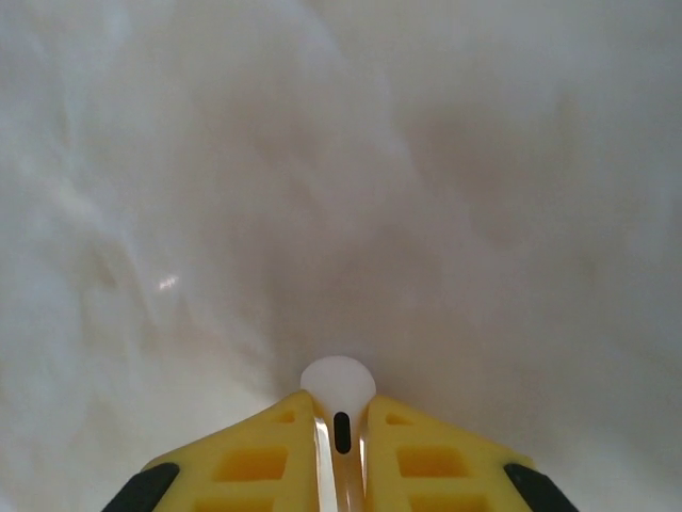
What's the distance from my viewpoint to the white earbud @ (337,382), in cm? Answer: Depth: 9.1 cm.
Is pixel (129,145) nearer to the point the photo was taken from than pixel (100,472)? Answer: yes
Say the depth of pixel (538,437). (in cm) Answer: Depth: 8.8 cm.
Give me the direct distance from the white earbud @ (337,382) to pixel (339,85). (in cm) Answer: Straight line: 6.1 cm.
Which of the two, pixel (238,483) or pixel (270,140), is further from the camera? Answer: Pixel (270,140) is deeper.
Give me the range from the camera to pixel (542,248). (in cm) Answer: It's roughly 8.1 cm from the lens.
